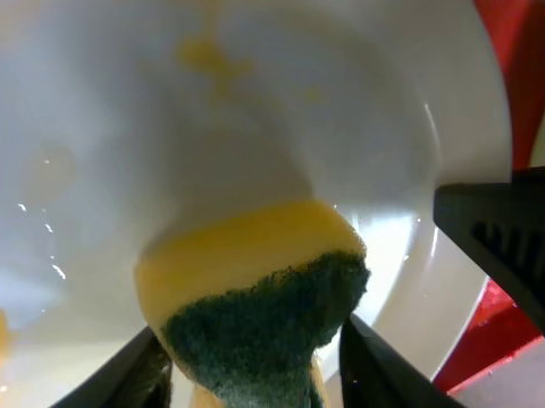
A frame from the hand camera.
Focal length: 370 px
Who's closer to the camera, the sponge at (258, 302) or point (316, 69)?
The sponge at (258, 302).

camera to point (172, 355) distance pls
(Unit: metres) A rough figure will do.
0.07 metres.

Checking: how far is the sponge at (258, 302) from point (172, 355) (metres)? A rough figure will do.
0.02 metres.

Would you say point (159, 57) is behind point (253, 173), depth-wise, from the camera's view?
No.

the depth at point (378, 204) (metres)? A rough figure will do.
0.12 metres.

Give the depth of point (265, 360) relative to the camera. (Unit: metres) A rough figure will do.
0.08 metres.

